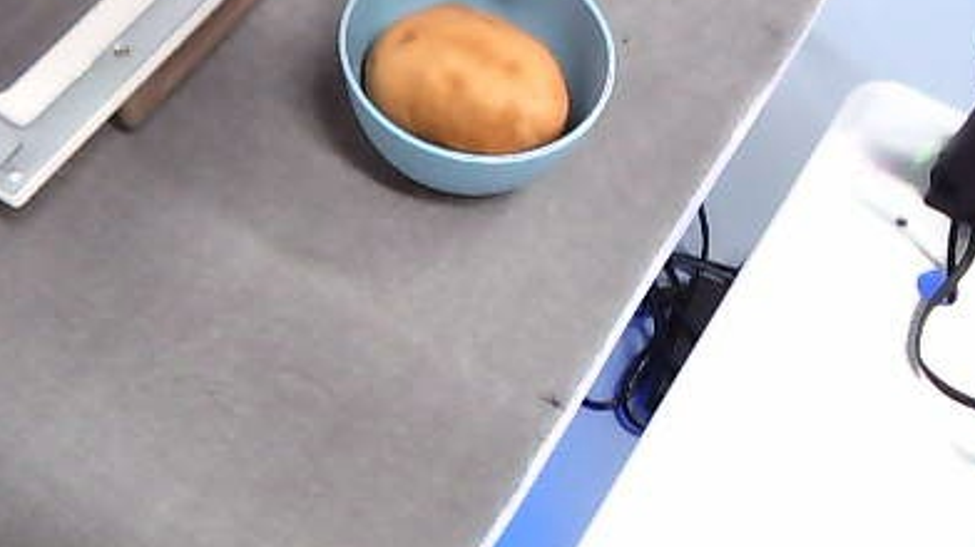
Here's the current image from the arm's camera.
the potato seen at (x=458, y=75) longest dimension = 9.2 cm
